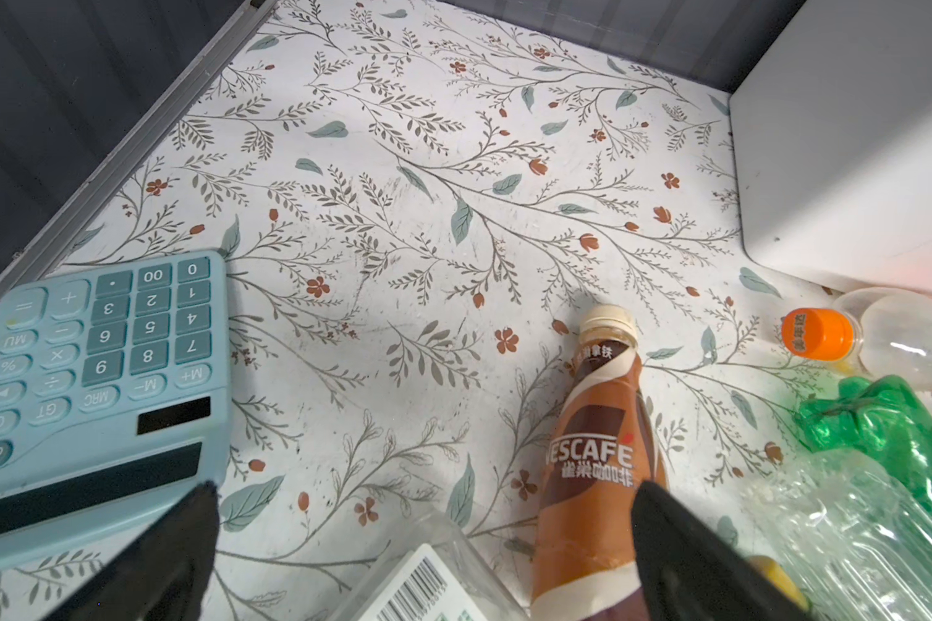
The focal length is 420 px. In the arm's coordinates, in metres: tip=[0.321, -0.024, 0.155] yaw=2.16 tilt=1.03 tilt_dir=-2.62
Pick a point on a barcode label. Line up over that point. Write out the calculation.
Barcode label: at (408, 595)
Spot straight below the gripper: (390, 532)
Offset right in the image ≈ 0.007 m
Offset up in the image ≈ -0.022 m
Image right, in the arm's axes = (cos(yaw), sin(yaw)) = (cos(2.16), sin(2.16)) = (-0.556, 0.831)
Image up, in the arm's axes = (-sin(yaw), cos(yaw)) = (-0.831, -0.556)
Move = offset right × image right + offset up × image up = 0.007 × (-0.556, 0.831) + (-0.022) × (-0.831, -0.556) = (0.014, 0.018) m
New position = tip + move = (0.321, -0.024) + (0.014, 0.018) = (0.335, -0.006) m
Length of the move = √(0.014² + 0.018²) = 0.023 m
Lined up to begin with (within 0.02 m)? 0.023 ≥ 0.02, so no
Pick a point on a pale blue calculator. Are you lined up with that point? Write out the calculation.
Pale blue calculator: at (86, 393)
Spot straight below the gripper: (390, 532)
Offset right in the image ≈ -0.152 m
Offset up in the image ≈ 0.056 m
Image right, in the arm's axes = (cos(yaw), sin(yaw)) = (cos(2.16), sin(2.16)) = (-0.556, 0.831)
Image up, in the arm's axes = (-sin(yaw), cos(yaw)) = (-0.831, -0.556)
Move = offset right × image right + offset up × image up = -0.152 × (-0.556, 0.831) + 0.056 × (-0.831, -0.556) = (0.038, -0.157) m
New position = tip + move = (0.321, -0.024) + (0.038, -0.157) = (0.359, -0.181) m
Length of the move = √(0.038² + (-0.157)²) = 0.162 m
Lined up (within 0.02 m)? 0.162 ≥ 0.02, so no
